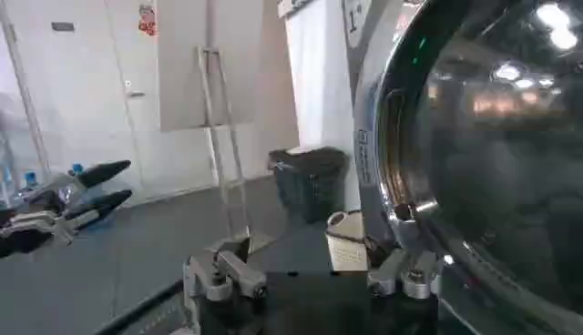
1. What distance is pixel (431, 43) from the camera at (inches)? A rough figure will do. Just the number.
15
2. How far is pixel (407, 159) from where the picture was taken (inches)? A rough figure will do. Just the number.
18
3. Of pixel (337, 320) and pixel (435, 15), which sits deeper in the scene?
pixel (435, 15)
